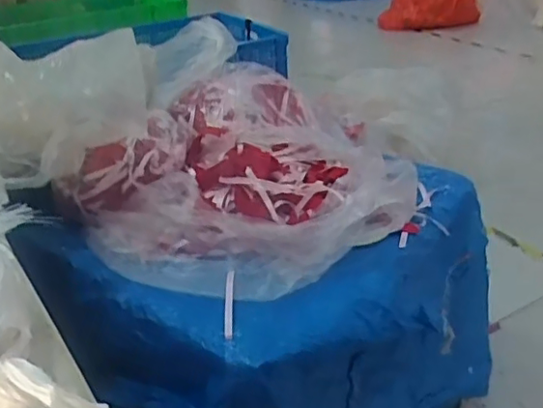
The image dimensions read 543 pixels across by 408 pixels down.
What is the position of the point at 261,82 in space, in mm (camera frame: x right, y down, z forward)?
(-21, -248, 1199)

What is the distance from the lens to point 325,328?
30.97 inches

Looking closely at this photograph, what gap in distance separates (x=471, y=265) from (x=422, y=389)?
9.55 inches

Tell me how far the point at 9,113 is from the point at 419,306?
0.633 m

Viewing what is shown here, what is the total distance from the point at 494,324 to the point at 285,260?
2.868 feet

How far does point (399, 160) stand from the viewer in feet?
3.286

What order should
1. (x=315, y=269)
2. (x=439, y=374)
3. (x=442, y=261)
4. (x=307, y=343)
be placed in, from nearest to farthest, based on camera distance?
(x=307, y=343), (x=315, y=269), (x=442, y=261), (x=439, y=374)

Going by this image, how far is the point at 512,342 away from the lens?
57.32 inches

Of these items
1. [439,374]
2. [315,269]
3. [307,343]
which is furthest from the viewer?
[439,374]

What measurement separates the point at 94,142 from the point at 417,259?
57.9 cm

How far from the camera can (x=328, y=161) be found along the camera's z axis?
1.027m

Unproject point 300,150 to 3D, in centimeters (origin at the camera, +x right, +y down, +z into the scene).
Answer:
(5.3, -9.7, 106.2)

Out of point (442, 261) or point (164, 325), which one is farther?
point (442, 261)

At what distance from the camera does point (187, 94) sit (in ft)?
3.844

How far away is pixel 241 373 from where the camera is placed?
2.463 ft

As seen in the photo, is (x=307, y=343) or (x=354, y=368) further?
(x=354, y=368)

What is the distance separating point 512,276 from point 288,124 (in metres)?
0.935

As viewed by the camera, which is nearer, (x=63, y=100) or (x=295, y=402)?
(x=295, y=402)

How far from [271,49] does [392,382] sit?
1.396 m

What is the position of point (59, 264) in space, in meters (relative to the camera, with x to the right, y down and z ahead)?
(-0.341, 0.097, 0.940)

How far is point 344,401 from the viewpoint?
912mm

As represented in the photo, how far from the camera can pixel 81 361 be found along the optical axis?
91.9 centimetres

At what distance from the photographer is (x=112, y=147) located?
958 mm
